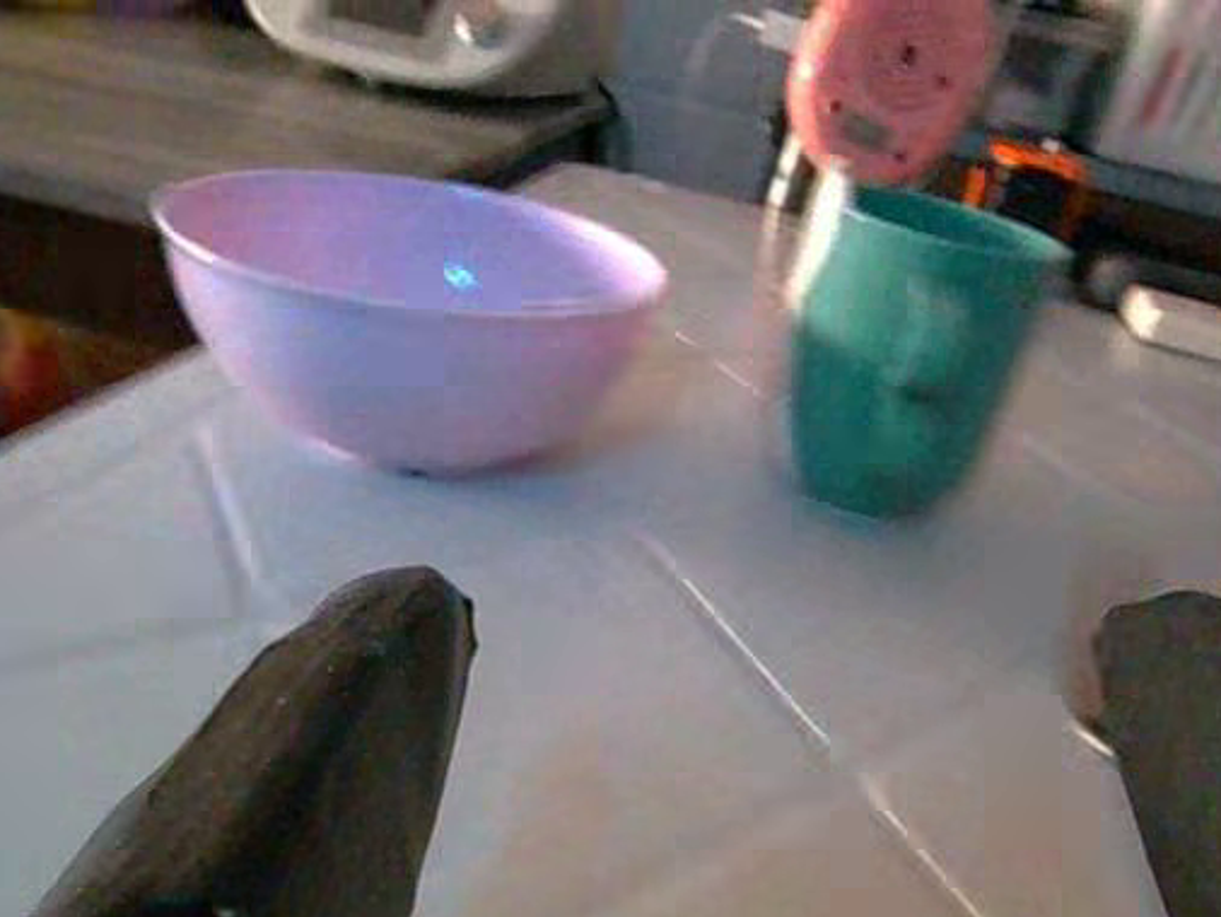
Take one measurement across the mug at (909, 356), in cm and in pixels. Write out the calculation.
Actual size ≈ 6.7 cm
Edges: (793, 304), (1001, 398)
Size in the image = √((1001 - 793)² + (398 - 304)²) = 228 px
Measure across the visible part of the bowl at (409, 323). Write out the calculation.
Actual size ≈ 11.9 cm
Edges: (180, 295), (632, 351)
Size in the image = √((632 - 180)² + (351 - 295)²) = 455 px
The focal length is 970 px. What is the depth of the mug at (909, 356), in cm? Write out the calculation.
Distance = focal length × actual size / size in the image = 970 × 6.7 / 228 = 28.5 cm
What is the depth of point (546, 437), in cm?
28.0
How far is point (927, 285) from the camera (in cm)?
25.8
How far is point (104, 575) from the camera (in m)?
0.21
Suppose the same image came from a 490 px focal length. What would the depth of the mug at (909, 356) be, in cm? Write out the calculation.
Distance = focal length × actual size / size in the image = 490 × 6.7 / 228 = 14.4 cm
